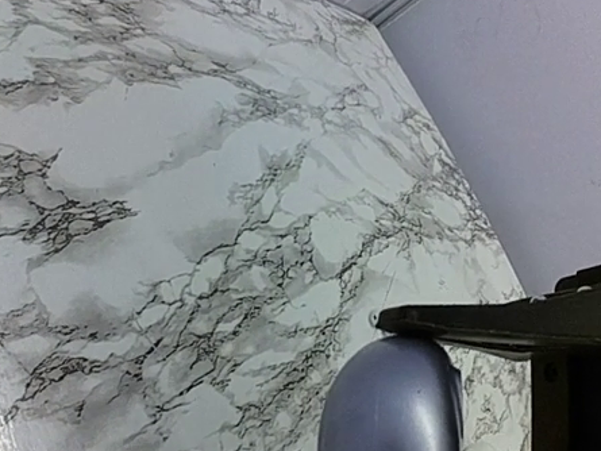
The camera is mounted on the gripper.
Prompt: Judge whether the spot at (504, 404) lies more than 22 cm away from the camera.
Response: Yes

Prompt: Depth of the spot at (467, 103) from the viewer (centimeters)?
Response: Approximately 71.3 cm.

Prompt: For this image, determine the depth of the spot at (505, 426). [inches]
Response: Its depth is about 16.2 in.

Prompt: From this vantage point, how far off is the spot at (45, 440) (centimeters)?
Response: Looks like 16.0 cm.

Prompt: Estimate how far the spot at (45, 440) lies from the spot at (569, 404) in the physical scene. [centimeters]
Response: 20.6 cm

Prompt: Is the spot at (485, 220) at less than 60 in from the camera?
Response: Yes

